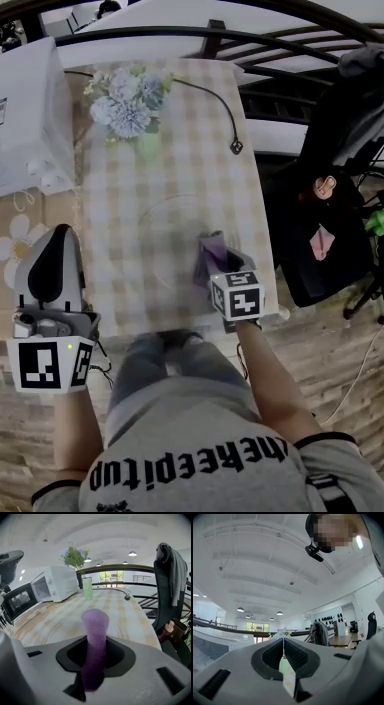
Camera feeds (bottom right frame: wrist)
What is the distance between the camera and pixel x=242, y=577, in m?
2.36m or so.
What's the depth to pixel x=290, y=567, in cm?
About 225cm.
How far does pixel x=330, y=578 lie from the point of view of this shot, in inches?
Approximately 102in.
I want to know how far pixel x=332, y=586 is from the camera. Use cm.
252cm, roughly.
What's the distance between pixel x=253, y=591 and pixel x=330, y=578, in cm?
Estimated: 501cm.
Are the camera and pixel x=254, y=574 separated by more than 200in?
No
